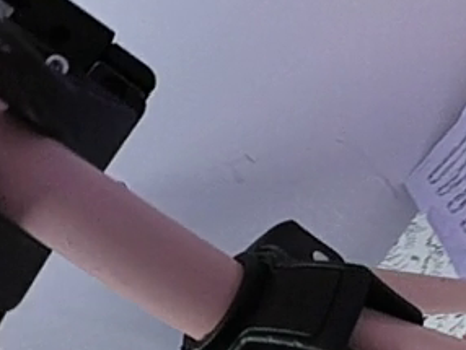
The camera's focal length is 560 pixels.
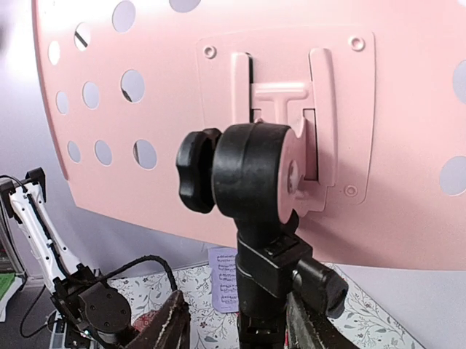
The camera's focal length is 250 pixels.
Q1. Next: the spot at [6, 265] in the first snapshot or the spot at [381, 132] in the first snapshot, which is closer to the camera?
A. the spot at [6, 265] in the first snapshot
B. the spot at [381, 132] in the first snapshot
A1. A

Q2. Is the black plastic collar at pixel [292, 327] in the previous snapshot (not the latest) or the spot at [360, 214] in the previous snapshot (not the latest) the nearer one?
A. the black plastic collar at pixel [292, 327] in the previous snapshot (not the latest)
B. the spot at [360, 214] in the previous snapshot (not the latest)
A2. A

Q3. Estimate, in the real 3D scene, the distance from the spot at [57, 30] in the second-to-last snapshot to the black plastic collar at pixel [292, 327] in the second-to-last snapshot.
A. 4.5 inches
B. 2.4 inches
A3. A

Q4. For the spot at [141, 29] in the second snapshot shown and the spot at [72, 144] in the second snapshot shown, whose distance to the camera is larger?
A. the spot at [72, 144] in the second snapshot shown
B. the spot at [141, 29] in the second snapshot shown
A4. A

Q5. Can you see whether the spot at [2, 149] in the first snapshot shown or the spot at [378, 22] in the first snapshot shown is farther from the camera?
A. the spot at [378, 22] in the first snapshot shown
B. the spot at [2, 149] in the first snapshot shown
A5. A

